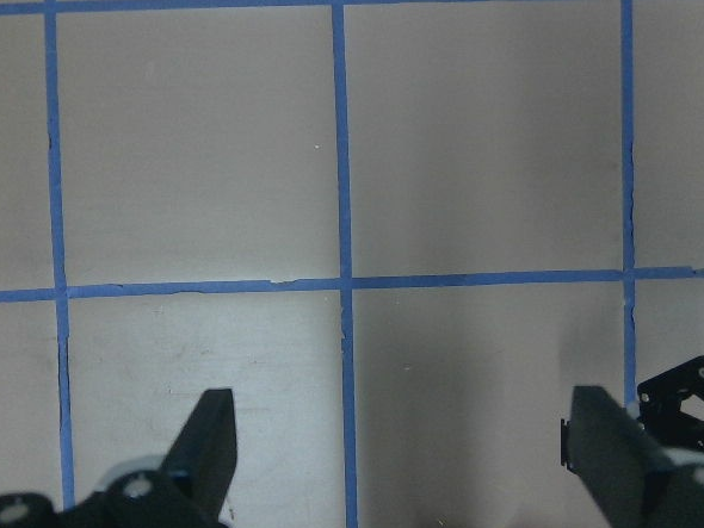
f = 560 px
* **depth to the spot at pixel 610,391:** 0.468 meters
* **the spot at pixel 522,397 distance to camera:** 0.468 meters
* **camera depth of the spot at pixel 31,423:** 0.470 meters
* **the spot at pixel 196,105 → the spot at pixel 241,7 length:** 0.088 meters
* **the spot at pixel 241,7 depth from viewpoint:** 0.459 meters
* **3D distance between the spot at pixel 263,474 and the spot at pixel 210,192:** 0.241 meters
